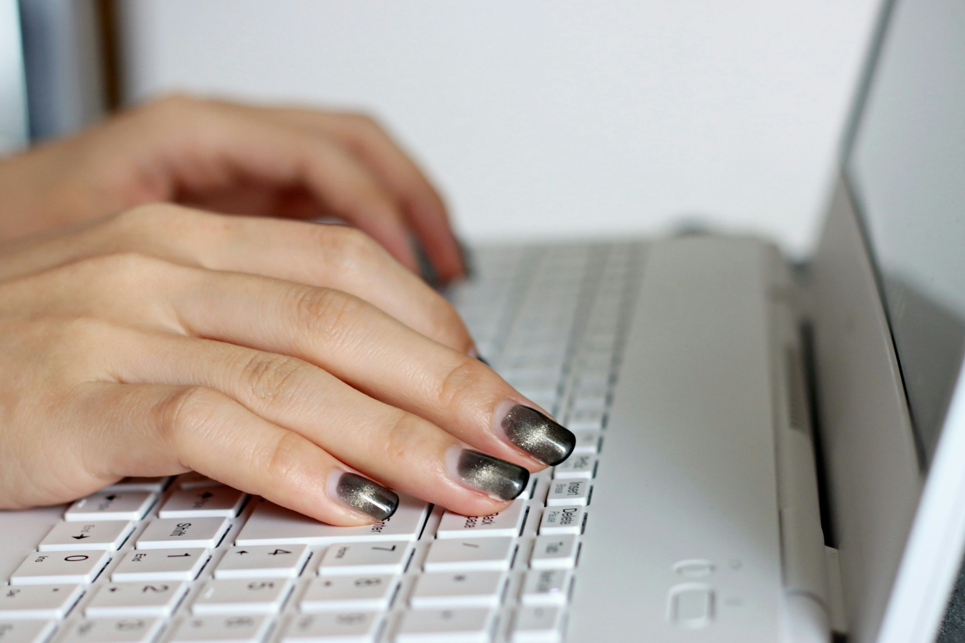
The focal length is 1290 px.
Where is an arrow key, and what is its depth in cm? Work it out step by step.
Position in the image: (87, 536)
Edges: (41, 541), (133, 530)
Apparent span = √((133 − 41)² + (541 − 530)²) = 93 px
Actual span ≈ 1.7 cm
Distance from the camera = focal length × actual span ÷ apparent span = 1290 × 1.7 ÷ 93 = 23.6 cm
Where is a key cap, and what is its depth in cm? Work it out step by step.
Position in the image: (327, 534)
Edges: (242, 530), (424, 522)
Apparent span = √((424 − 242)² + (530 − 522)²) = 182 px
Actual span ≈ 3.2 cm
Distance from the camera = focal length × actual span ÷ apparent span = 1290 × 3.2 ÷ 182 = 22.7 cm
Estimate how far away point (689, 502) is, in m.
0.222
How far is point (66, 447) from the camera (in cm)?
24.0
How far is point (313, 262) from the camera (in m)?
0.278
